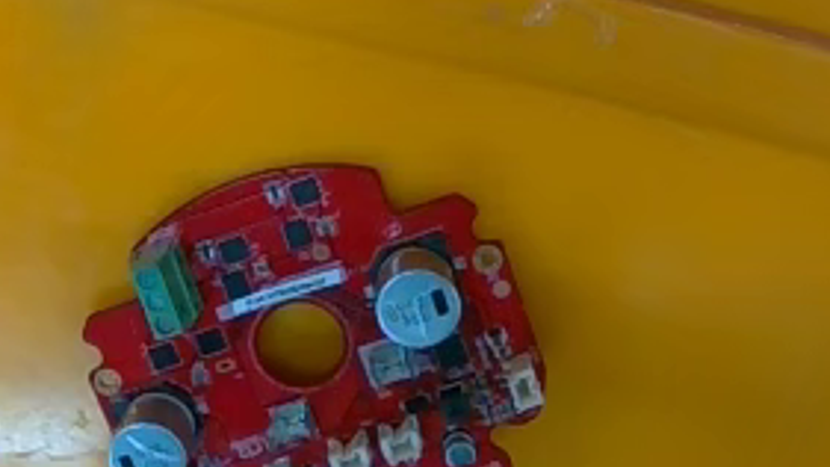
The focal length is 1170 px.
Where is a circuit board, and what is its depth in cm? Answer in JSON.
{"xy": [432, 335], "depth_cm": 22.2}
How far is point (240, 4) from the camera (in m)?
0.159
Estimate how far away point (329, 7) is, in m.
0.158
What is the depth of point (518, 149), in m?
0.233
